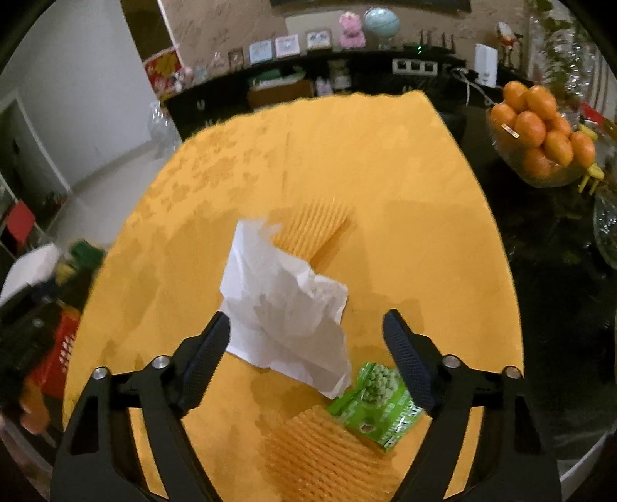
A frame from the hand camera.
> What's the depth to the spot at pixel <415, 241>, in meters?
0.195 meters
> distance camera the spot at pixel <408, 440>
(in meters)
0.106 meters
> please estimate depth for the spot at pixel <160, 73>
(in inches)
45.6 inches
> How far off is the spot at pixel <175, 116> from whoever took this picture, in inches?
43.8 inches
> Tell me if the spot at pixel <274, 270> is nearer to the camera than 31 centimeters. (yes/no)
yes
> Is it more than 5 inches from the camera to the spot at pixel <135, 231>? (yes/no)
yes
